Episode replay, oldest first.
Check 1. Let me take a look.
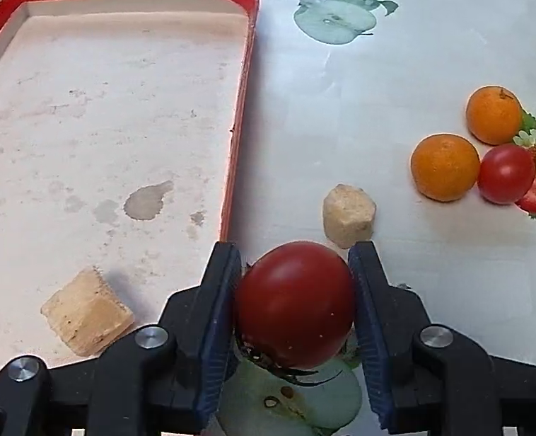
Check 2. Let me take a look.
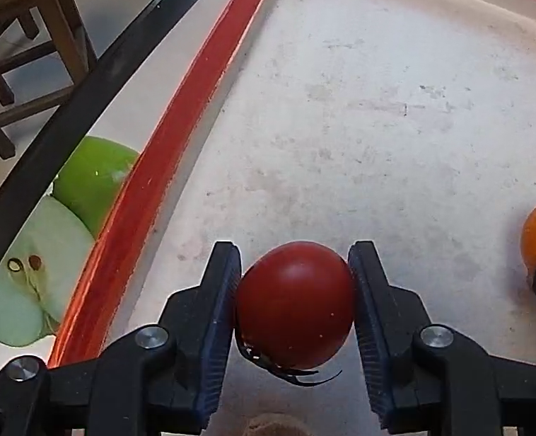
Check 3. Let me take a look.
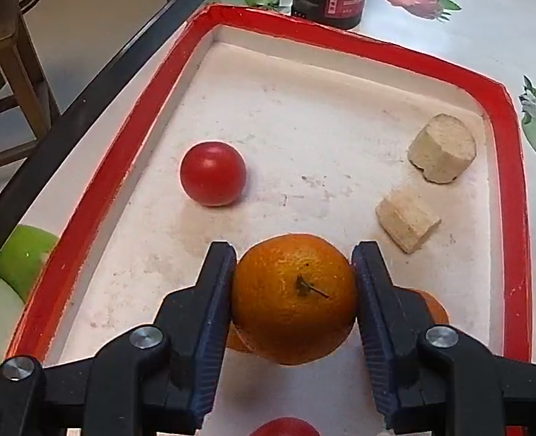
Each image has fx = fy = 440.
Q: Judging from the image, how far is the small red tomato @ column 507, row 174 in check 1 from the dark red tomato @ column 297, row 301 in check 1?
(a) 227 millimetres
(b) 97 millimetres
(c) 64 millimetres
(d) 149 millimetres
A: (d)
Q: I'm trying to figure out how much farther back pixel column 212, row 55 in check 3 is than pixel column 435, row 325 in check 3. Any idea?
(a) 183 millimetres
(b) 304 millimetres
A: (a)
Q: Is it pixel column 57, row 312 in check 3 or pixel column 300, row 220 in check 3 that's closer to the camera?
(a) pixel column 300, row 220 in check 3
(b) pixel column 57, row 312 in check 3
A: (b)
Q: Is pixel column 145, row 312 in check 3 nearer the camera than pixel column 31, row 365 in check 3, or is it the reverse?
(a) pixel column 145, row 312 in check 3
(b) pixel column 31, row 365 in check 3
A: (b)
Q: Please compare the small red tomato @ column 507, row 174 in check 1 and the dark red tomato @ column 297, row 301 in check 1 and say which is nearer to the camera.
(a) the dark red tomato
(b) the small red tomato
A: (a)
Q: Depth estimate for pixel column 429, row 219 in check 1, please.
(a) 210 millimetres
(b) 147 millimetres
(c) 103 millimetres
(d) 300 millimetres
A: (a)
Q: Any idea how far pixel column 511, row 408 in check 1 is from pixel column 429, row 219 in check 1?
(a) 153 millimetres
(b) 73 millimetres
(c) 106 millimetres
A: (a)
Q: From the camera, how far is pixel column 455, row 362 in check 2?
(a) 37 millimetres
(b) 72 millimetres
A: (b)
